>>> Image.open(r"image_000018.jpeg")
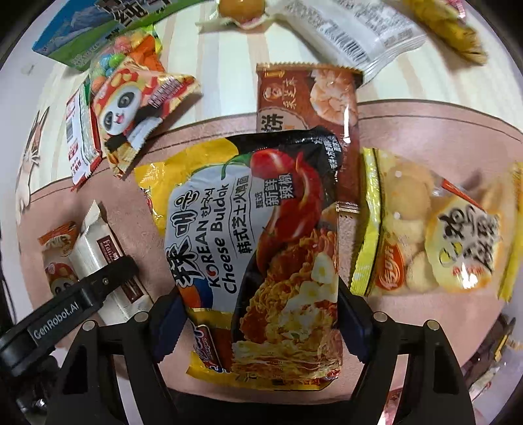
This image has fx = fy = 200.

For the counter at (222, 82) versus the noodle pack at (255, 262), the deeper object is the counter.
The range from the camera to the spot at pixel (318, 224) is 7.1 cm.
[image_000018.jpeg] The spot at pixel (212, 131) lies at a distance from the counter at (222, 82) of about 4.0 cm.
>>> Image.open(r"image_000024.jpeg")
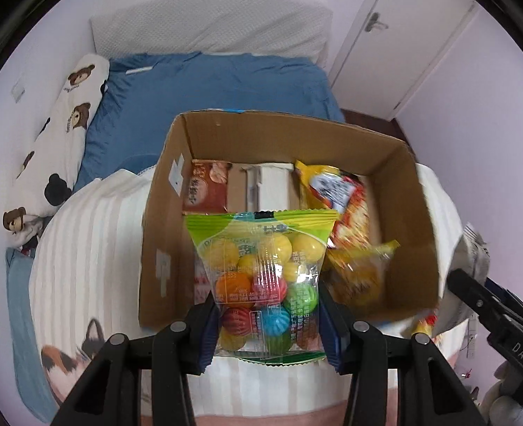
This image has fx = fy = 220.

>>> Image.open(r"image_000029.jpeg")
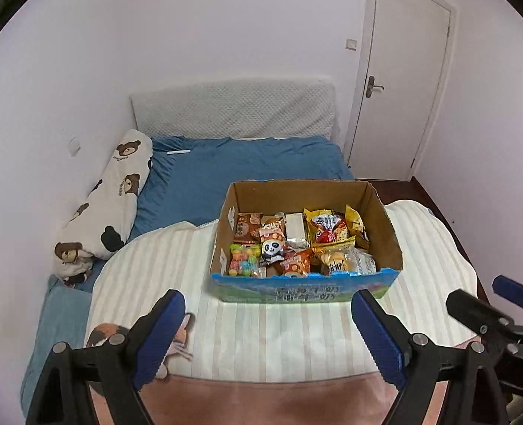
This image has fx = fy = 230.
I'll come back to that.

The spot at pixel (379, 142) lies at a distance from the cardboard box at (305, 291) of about 188.7 cm.
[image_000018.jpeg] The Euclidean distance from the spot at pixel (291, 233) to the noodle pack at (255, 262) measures 1.7 cm.
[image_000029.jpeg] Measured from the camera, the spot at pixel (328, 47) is 123.0 cm away.
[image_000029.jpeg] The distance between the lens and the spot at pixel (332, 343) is 34.0 cm.
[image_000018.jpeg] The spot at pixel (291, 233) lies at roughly 7.1 cm from the camera.
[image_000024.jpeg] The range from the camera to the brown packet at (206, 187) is 30.5 cm.
